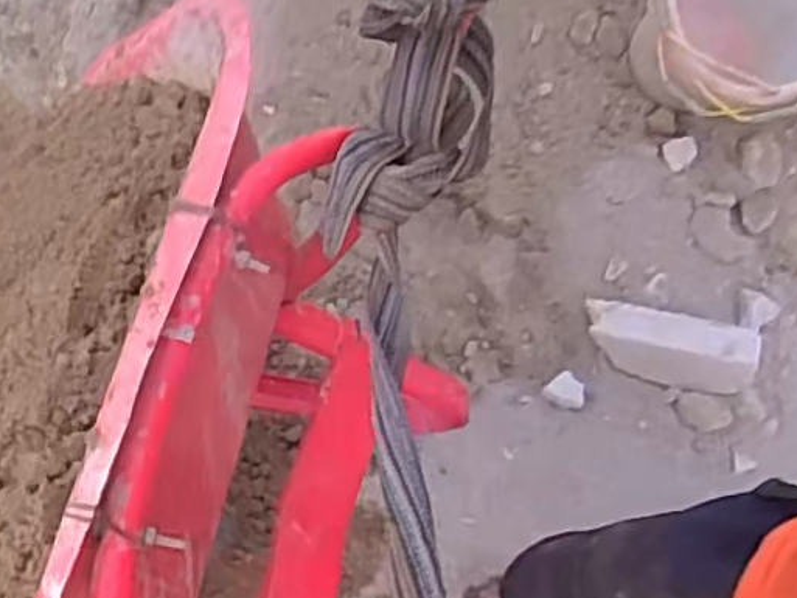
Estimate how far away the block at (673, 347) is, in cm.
148.7
